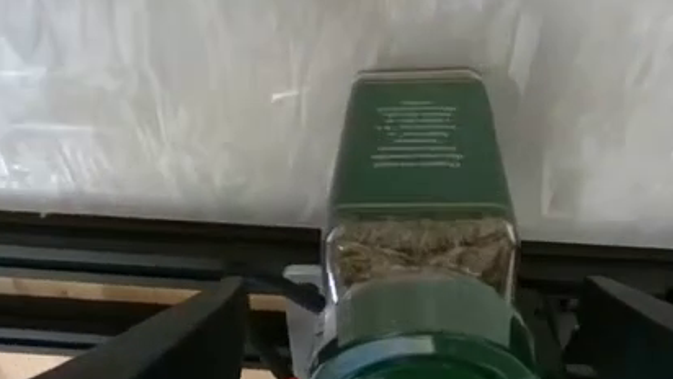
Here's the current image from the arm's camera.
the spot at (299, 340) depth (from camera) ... 227 millimeters
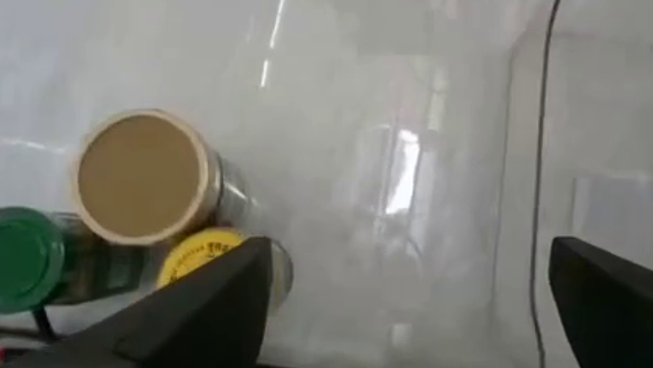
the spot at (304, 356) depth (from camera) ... 322 millimeters
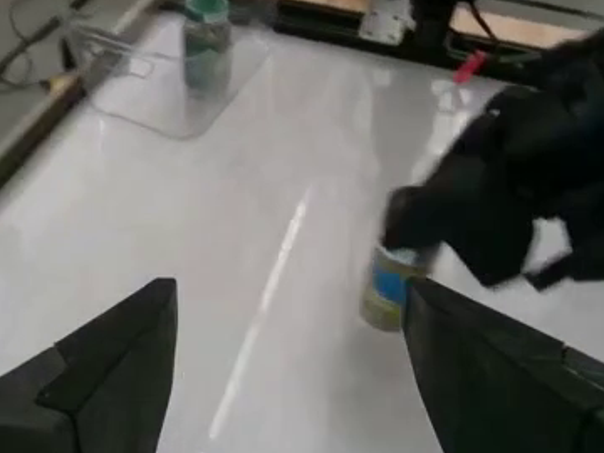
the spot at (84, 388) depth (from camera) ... 61 millimeters
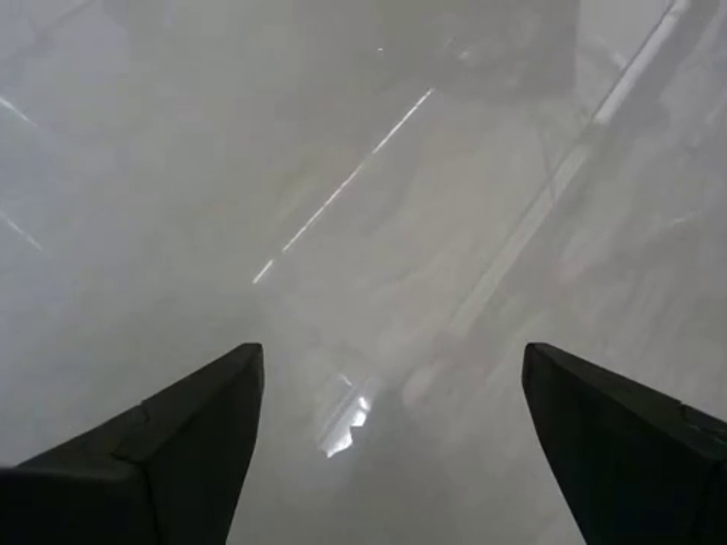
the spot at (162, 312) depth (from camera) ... 159 millimeters
